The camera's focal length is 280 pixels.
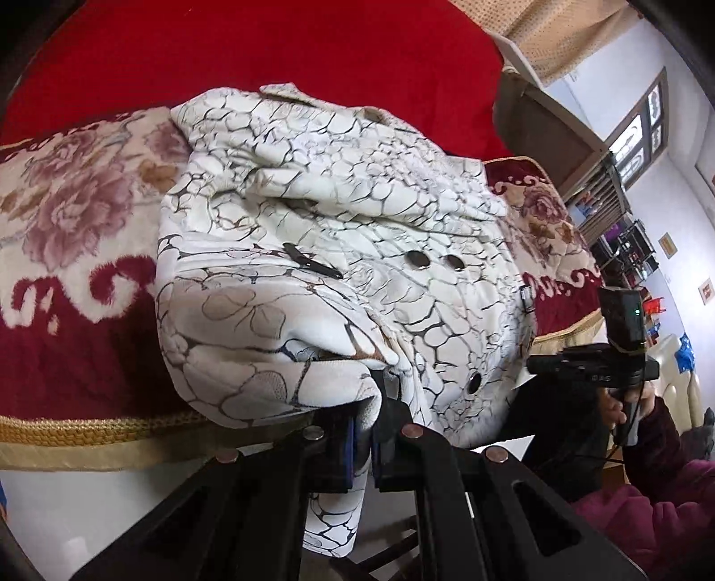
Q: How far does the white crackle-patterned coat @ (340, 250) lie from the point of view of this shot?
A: 22.2 cm
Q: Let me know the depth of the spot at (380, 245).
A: 24.4 cm
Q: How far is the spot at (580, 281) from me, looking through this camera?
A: 49.2 cm
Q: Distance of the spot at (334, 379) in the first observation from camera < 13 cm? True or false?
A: true
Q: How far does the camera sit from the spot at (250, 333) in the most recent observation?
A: 8.3 cm
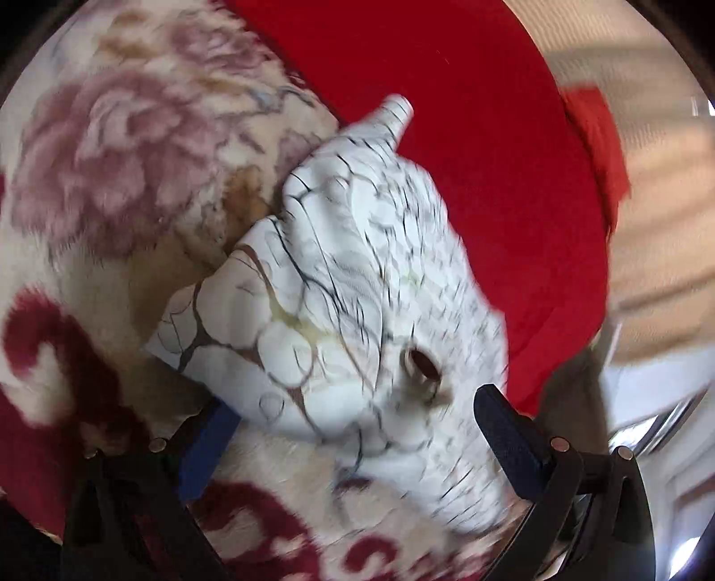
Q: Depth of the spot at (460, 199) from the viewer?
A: 41.0 cm
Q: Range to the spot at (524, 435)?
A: 7.3 cm
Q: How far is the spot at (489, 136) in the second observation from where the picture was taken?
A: 37.5 cm
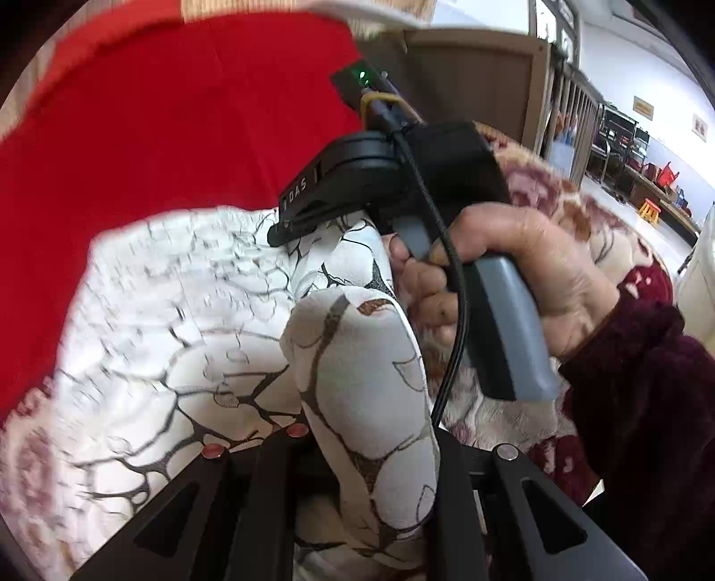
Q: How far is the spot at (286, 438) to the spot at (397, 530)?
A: 4.1 cm
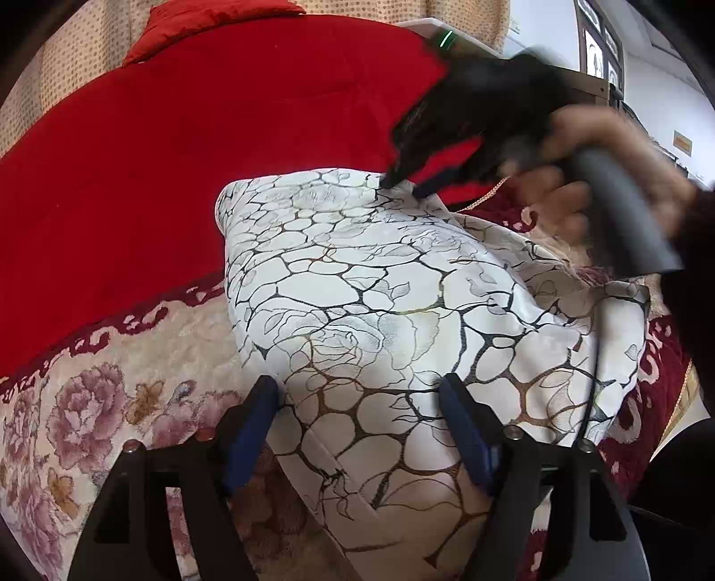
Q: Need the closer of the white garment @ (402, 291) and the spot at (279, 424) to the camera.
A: the spot at (279, 424)
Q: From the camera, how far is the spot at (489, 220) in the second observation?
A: 43.5 cm
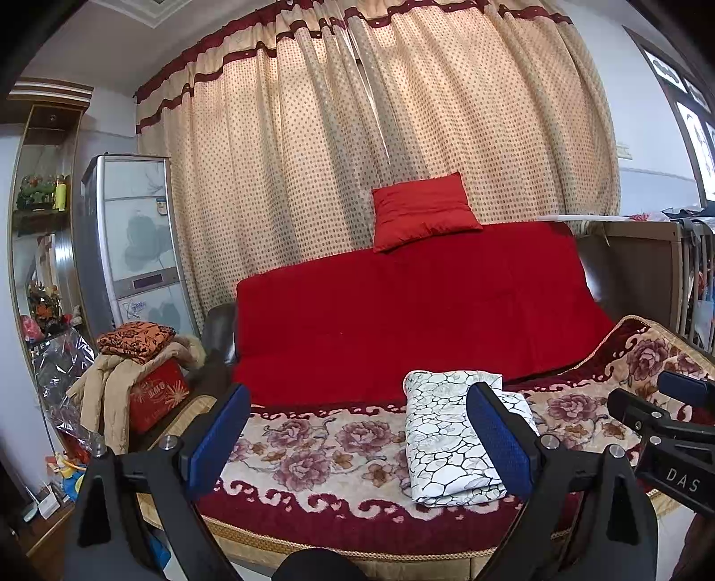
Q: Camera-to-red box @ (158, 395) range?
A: 70.5 cm
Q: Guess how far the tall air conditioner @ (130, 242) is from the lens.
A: 99.4 cm
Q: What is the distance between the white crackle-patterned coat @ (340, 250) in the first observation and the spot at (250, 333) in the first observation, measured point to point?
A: 15.0 cm
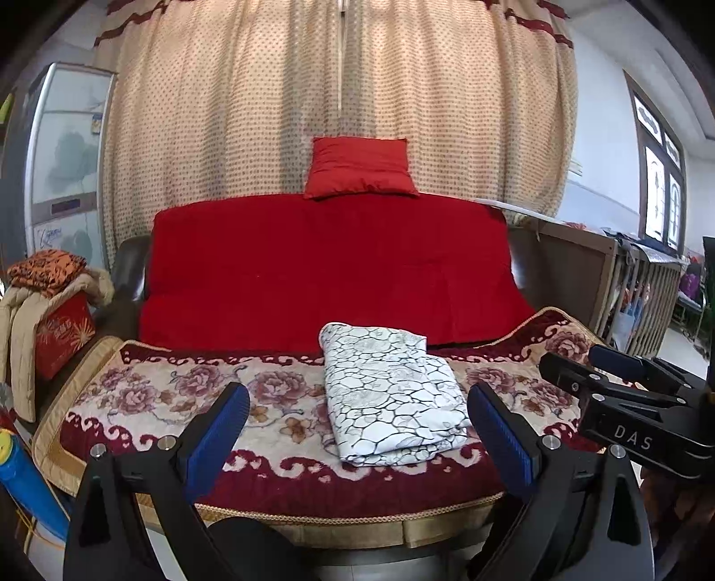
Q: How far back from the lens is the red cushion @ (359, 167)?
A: 91.8 cm
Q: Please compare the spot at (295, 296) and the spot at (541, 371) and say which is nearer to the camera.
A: the spot at (541, 371)
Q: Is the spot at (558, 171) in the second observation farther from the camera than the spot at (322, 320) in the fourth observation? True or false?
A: true
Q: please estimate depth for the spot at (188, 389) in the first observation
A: 8.4 cm
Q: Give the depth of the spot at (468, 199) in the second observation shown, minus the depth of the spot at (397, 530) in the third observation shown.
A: 36.7 cm
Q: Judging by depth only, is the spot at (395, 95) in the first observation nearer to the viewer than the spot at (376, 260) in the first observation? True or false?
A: false
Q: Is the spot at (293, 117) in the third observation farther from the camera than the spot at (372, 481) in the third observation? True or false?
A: true
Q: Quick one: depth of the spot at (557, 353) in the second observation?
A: 63.0 cm
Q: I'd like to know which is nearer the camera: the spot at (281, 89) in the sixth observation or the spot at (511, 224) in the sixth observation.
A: the spot at (281, 89) in the sixth observation
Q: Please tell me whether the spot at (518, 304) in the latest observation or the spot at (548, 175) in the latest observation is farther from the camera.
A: the spot at (548, 175) in the latest observation
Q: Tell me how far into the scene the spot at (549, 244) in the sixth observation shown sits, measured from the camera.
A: 94.2 cm
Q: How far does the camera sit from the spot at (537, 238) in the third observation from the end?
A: 38.2 cm
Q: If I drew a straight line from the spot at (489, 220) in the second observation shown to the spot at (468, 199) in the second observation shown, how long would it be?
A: 6.1 cm
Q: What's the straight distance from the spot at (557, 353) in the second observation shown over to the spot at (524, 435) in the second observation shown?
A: 77.3 cm
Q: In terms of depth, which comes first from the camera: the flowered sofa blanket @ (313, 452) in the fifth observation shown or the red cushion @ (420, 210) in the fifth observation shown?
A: the flowered sofa blanket
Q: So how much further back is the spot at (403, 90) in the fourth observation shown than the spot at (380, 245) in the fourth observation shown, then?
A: 24.5 cm
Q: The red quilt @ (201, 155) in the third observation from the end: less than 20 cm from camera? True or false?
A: false
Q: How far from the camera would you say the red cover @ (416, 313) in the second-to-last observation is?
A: 86.6 cm
